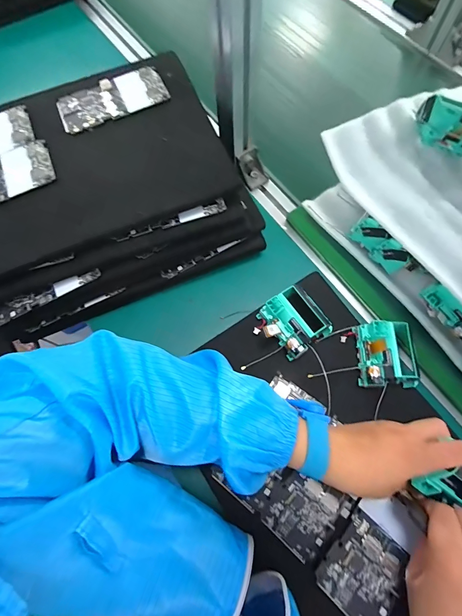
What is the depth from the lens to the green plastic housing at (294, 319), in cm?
36.9
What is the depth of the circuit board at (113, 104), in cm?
39.8
